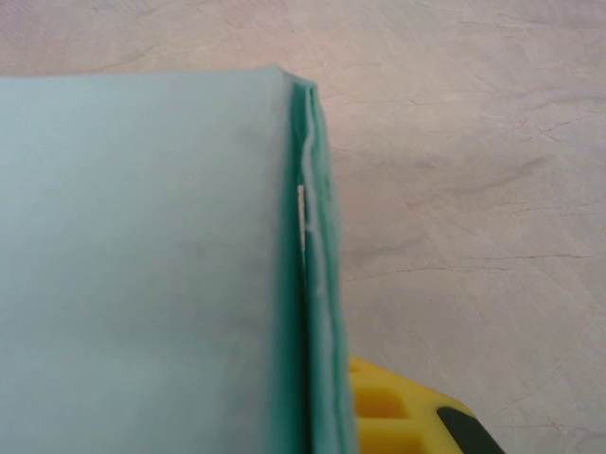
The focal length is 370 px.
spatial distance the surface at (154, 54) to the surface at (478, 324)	35.6 centimetres
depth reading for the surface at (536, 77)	27.5 centimetres
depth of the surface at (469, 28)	31.3 centimetres
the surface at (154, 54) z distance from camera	35.4 centimetres
